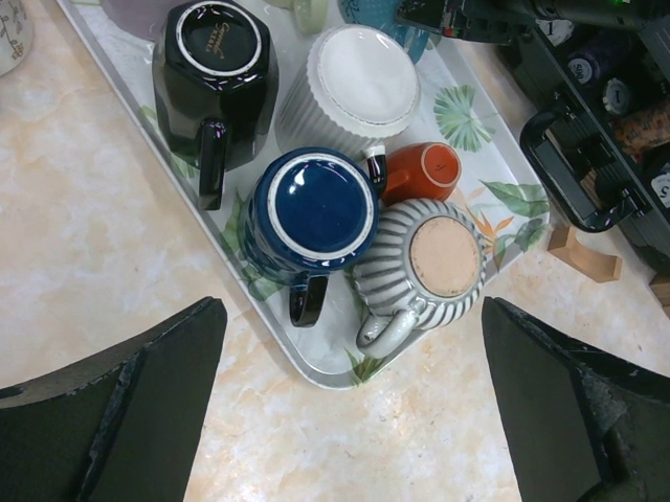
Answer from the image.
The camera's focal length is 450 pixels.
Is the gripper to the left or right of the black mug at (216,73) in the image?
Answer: right
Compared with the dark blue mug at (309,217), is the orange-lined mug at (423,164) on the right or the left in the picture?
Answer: right
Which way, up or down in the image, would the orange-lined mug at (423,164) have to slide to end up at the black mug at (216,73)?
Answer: up
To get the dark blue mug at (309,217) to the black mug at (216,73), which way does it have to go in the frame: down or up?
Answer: up
